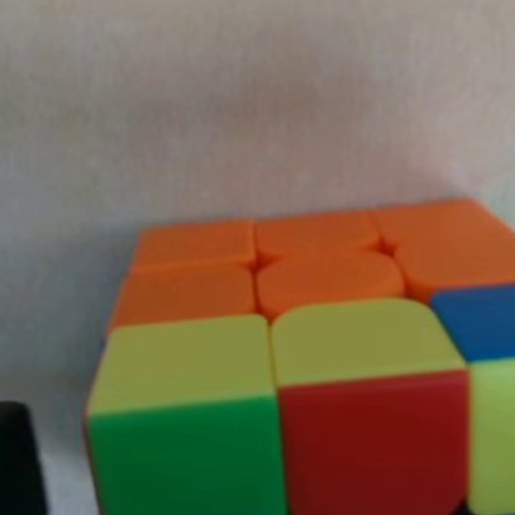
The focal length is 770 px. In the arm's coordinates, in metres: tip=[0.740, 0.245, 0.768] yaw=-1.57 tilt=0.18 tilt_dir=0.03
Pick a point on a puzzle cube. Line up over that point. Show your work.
Puzzle cube: pixel (358, 410)
Spot straight below the gripper: (322, 451)
Gap right in the image ≈ 0.003 m
Gap up in the image ≈ 0.022 m
Image right, in the arm's axes = (cos(yaw), sin(yaw)) = (cos(-1.57), sin(-1.57)) = (0.001, -1.000)
Image up, in the arm's axes = (-sin(yaw), cos(yaw)) = (1.000, 0.001)
Move = gap right × image right + gap up × image up = 0.003 × (0.001, -1.000) + 0.022 × (1.000, 0.001) = (0.022, -0.003) m
Target = tip + move = (0.740, 0.245) + (0.022, -0.003) = (0.762, 0.242) m
Length of the move = √(0.022² + (-0.003)²) = 0.022 m
Lined up before moving (within 0.02 m)? 0.022 ≥ 0.02, so no
